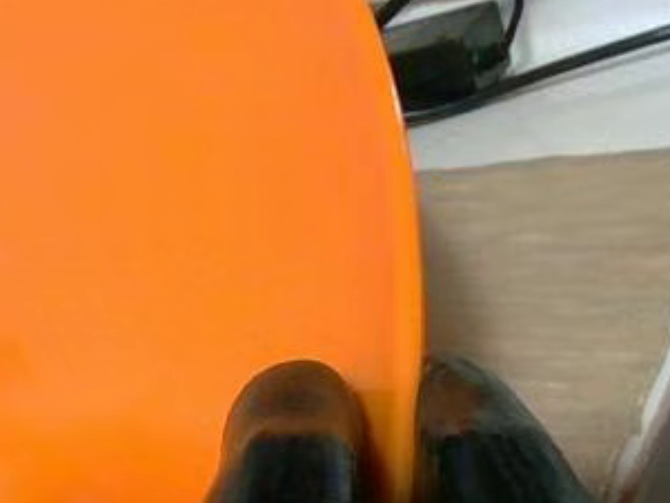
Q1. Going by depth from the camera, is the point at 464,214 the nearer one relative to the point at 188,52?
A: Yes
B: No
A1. B: No

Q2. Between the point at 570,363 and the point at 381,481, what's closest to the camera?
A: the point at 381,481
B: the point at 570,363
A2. A: the point at 381,481

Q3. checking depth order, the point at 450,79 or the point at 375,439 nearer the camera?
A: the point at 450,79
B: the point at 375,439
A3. B: the point at 375,439

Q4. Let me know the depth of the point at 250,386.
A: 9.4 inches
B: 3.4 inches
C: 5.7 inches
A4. B: 3.4 inches

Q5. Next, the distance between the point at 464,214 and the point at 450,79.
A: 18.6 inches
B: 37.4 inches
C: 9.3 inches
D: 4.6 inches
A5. D: 4.6 inches

